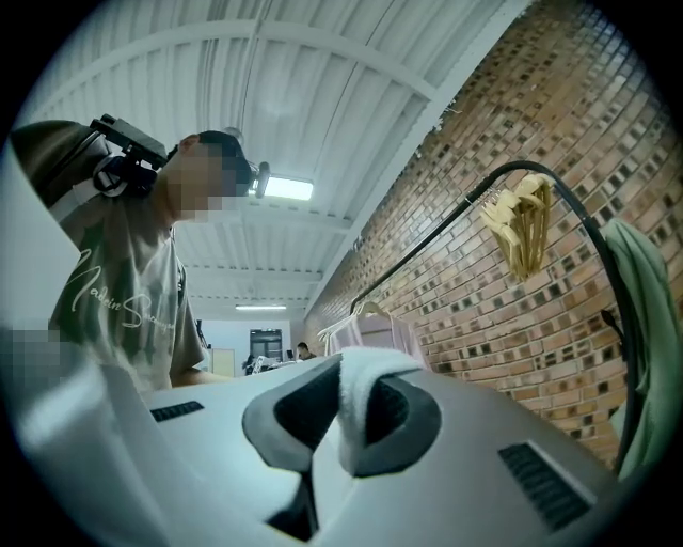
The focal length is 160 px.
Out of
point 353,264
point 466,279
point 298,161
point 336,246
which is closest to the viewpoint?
point 466,279

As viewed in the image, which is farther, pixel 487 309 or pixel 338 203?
pixel 338 203

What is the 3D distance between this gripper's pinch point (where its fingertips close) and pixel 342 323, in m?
0.673

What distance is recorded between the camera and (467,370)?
24.92 inches

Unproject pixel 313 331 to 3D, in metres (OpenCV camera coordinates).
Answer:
(-0.759, 1.286, 3.622)

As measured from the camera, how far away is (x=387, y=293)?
1.297 m

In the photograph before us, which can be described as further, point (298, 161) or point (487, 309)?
point (298, 161)

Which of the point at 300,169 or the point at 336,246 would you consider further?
the point at 336,246

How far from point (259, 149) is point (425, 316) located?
6.336 feet

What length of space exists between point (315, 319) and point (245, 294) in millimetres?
1902

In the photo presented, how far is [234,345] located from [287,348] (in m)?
2.270

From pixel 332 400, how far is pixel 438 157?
4.229 feet

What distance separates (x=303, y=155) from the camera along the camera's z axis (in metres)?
1.318

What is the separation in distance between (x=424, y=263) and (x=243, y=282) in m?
3.499

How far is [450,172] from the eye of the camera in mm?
764

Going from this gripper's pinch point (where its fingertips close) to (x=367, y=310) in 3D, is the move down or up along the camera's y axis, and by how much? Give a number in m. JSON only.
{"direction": "down", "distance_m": 0.114}

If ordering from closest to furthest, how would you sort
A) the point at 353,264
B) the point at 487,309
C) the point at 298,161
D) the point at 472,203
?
1. the point at 472,203
2. the point at 487,309
3. the point at 298,161
4. the point at 353,264

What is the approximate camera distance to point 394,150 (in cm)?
138.3

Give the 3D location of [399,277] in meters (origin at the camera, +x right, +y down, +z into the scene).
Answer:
(0.404, 0.006, 1.180)

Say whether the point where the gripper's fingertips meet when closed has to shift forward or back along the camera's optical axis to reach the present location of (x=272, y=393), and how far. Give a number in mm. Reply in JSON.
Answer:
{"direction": "back", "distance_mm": 47}

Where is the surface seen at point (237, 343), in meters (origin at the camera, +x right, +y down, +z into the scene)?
(-3.902, 2.411, 4.954)

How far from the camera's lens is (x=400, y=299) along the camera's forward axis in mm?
1156

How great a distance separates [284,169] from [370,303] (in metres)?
1.547

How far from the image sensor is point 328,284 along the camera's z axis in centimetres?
272.3

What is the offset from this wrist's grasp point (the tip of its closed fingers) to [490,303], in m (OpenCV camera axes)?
(0.665, 0.072, 0.481)

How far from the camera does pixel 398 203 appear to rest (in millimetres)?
1207

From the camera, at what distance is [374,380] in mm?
80
